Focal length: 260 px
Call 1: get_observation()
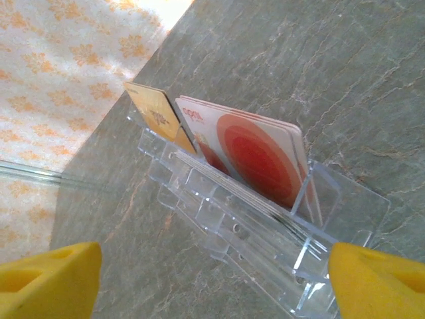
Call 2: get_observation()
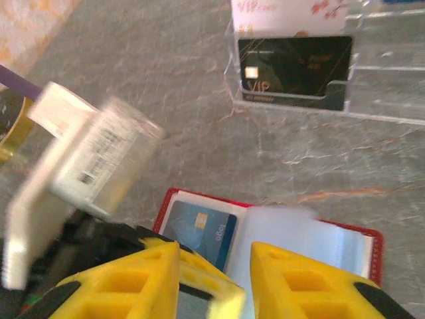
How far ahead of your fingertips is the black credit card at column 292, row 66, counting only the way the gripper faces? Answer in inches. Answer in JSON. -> {"value_in": 5.5}
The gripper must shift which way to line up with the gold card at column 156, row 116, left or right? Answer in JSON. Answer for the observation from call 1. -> {"value": "left"}
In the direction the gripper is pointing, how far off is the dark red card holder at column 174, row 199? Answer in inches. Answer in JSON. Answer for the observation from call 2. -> {"value_in": 4.5}
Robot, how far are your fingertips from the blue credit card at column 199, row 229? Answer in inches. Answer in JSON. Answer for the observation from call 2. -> {"value_in": 4.1}
